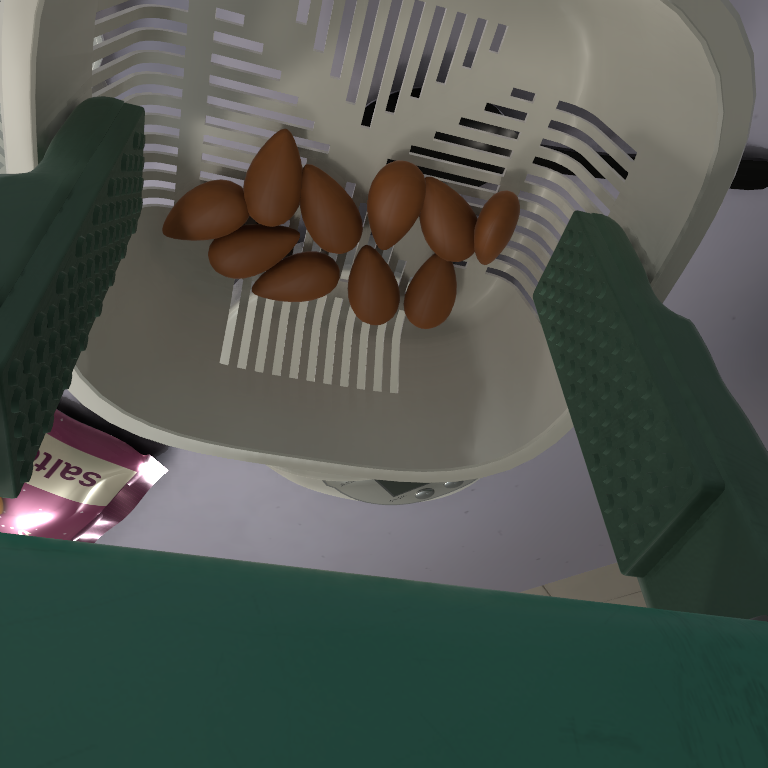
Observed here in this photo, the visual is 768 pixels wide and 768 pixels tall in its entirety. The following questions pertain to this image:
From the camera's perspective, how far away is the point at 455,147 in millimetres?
156

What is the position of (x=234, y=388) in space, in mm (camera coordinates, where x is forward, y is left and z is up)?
(168, 36, -1)

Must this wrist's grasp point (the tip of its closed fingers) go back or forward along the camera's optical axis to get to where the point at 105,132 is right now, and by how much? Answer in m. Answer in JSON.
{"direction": "back", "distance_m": 0.029}

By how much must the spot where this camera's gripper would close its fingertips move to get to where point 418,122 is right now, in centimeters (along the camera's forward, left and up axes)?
(1.1, -1.2, 2.0)

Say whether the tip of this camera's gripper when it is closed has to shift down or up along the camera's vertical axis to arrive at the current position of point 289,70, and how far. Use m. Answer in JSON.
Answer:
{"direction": "up", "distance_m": 0.027}

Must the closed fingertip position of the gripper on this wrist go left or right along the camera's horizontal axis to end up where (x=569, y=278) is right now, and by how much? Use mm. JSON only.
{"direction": "right", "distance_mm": 40}

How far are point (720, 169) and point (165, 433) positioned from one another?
0.119m

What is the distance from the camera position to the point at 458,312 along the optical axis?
0.187m

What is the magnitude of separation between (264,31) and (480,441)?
3.92 inches

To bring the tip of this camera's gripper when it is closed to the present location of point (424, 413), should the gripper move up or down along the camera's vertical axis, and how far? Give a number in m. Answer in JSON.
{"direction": "down", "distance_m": 0.044}

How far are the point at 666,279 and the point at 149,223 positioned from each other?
11.3 cm

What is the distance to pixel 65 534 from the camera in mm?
344

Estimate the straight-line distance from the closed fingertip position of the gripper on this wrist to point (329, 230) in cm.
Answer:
2.0

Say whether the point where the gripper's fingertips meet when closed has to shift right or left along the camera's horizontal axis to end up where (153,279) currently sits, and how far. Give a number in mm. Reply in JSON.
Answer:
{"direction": "left", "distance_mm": 50}

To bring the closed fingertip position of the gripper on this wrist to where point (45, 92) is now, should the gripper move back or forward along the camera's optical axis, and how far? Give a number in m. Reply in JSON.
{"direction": "back", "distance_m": 0.034}

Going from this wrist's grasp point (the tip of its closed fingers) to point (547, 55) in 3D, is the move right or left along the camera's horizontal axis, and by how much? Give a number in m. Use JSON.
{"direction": "right", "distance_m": 0.038}

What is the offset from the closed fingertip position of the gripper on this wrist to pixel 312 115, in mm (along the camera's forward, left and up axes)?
(9, 10, 21)

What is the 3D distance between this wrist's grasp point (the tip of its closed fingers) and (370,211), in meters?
0.019

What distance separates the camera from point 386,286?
17.2cm

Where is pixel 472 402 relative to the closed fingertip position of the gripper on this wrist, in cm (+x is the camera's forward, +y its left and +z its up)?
(3.5, -2.7, -4.1)
